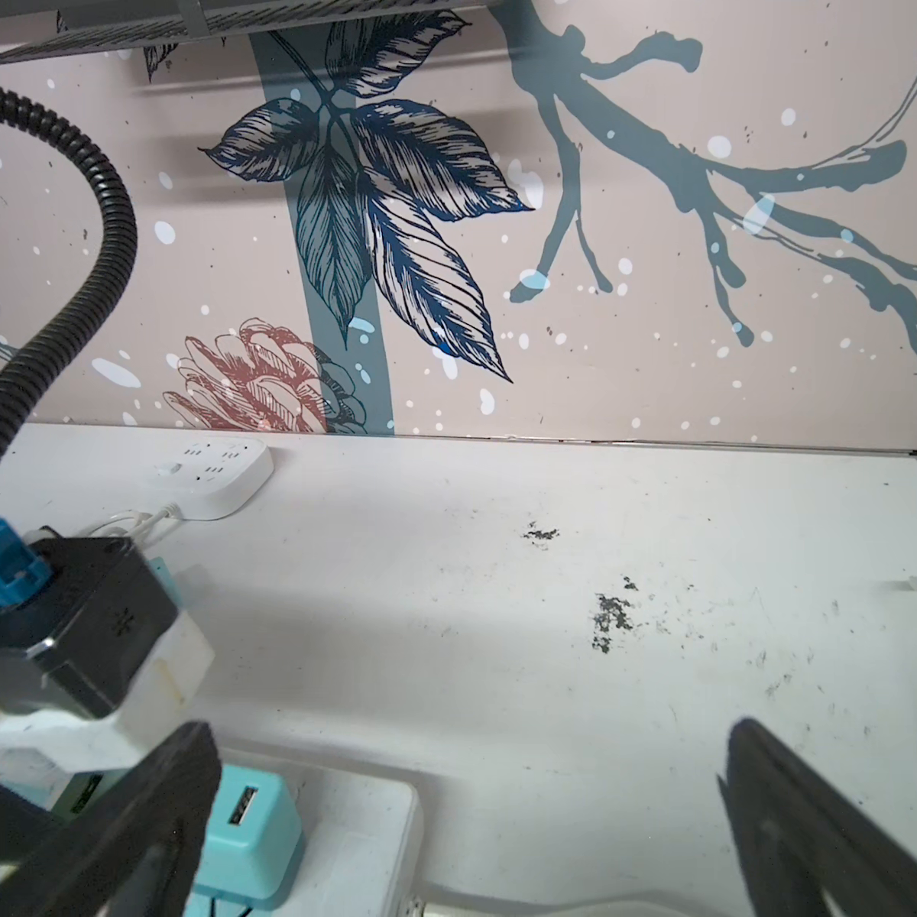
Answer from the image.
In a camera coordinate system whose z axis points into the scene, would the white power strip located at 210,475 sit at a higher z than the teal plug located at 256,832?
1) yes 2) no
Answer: 1)
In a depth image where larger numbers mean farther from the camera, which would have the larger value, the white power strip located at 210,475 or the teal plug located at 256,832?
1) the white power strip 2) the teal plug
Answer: 1)
